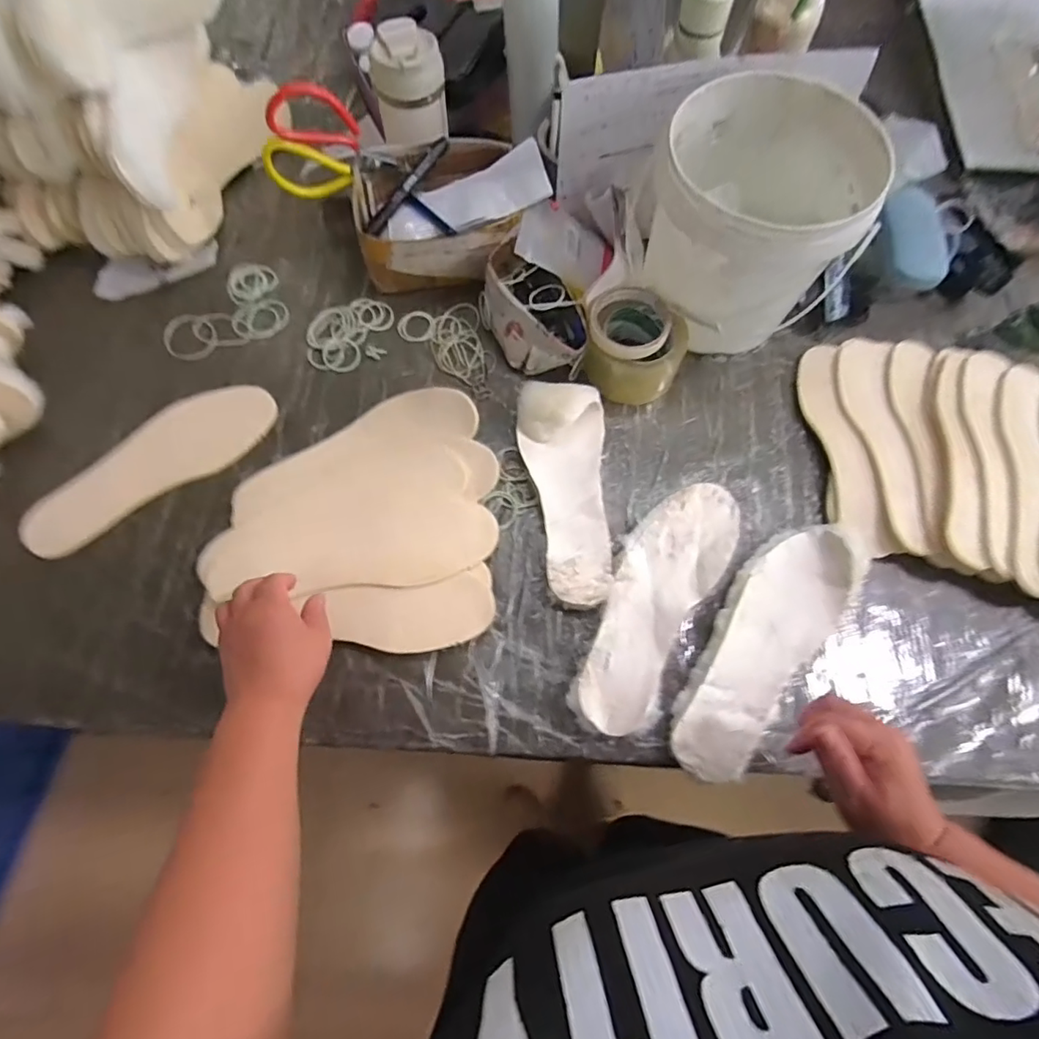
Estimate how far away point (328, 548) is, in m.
0.560
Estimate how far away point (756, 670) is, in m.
0.524
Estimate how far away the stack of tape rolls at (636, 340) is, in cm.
63.8
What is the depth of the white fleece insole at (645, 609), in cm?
55.4
